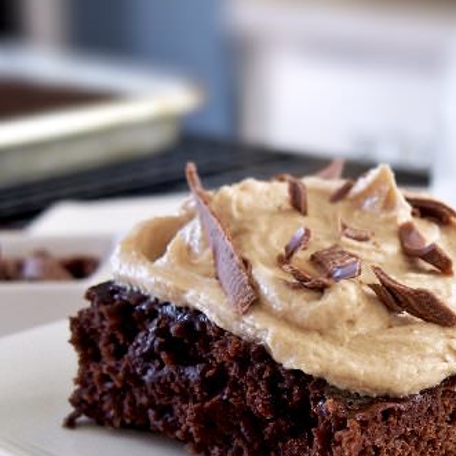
<question>the depth at the biscoff icing at 347,306 in millimeters?</question>
<answer>~334 mm</answer>
<question>Sanity check: how long is the chocolate shaving at 222,248 really in millimeters?</question>
<answer>~27 mm</answer>
<question>Depth reading at the chocolate cake slice at 332,340 in millimeters?</question>
<answer>~331 mm</answer>
